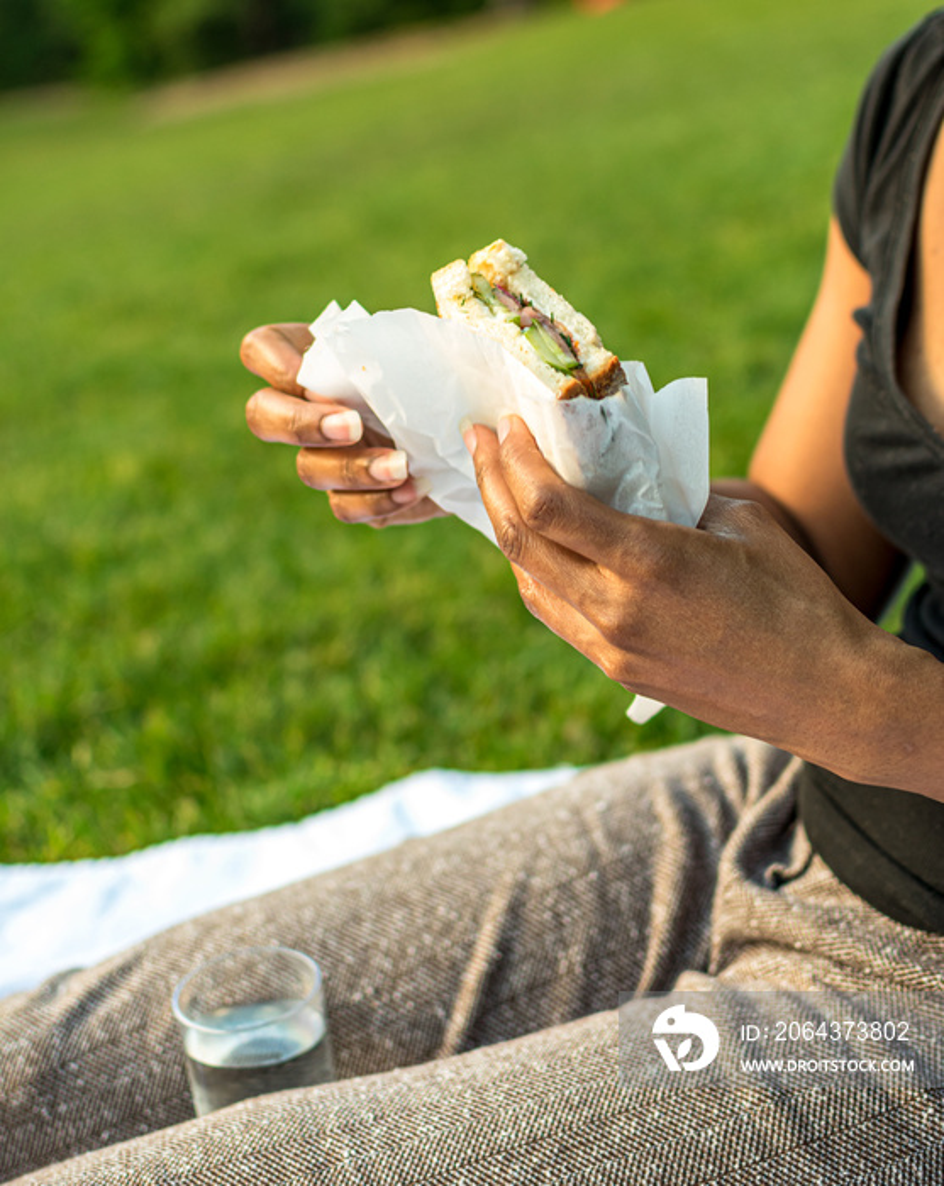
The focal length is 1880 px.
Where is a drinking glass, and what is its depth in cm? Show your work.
Pixel: (253, 1025)
Opposite edges: (194, 1105), (310, 958)
Span in the image = sqrt((310 - 194)**2 + (1105 - 958)**2) = 187 px
True span ~ 7.5 cm
Distance = focal length * true span / span in the image = 1880 * 7.5 / 187 = 75.4 cm
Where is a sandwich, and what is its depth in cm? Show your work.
Pixel: (527, 321)
Opposite edges: (451, 263), (617, 390)
Span in the image = sqrt((617 - 451)**2 + (390 - 263)**2) = 209 px
True span ~ 8.0 cm
Distance = focal length * true span / span in the image = 1880 * 8.0 / 209 = 72.0 cm
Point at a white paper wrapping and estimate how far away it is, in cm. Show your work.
Pixel: (492, 383)
Opposite edges: (309, 349), (705, 482)
Span in the image = sqrt((705 - 309)**2 + (482 - 349)**2) = 418 px
True span ~ 15.7 cm
Distance = focal length * true span / span in the image = 1880 * 15.7 / 418 = 70.6 cm
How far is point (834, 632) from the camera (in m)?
0.648
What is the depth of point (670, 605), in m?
0.629
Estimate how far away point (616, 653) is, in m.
0.652
